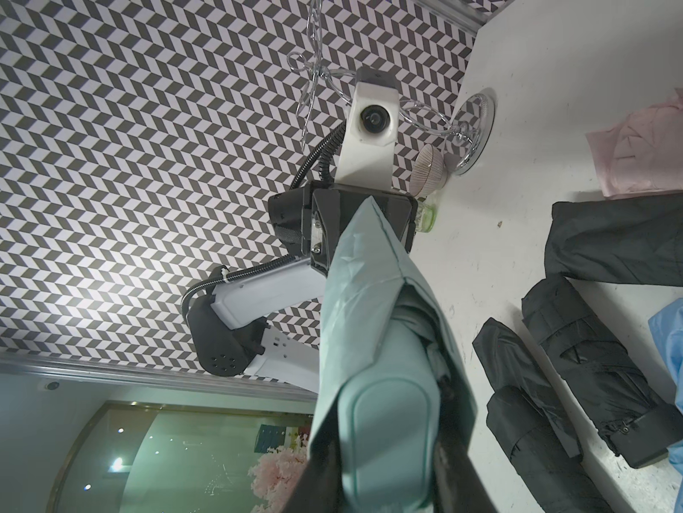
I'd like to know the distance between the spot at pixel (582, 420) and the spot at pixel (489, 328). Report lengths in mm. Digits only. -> 123
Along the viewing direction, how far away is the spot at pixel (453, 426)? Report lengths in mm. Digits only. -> 74
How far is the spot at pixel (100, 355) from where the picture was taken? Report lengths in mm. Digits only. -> 765
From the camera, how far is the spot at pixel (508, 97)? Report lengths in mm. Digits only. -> 470
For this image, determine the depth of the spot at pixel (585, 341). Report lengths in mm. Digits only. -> 233
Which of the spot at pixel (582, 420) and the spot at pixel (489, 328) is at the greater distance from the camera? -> spot at pixel (489, 328)
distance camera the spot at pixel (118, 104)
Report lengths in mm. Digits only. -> 617
